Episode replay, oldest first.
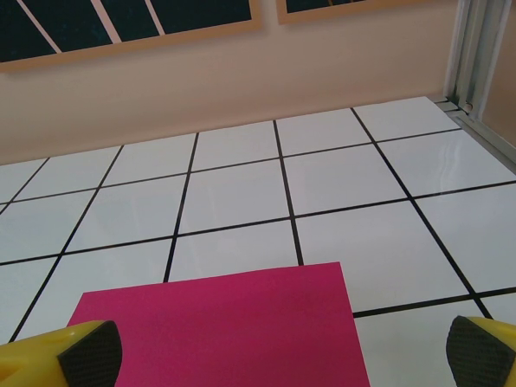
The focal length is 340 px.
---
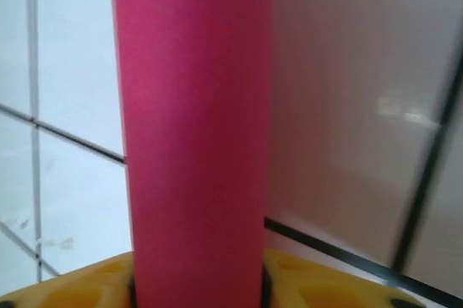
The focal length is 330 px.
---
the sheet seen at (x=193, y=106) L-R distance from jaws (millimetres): 2 to the left
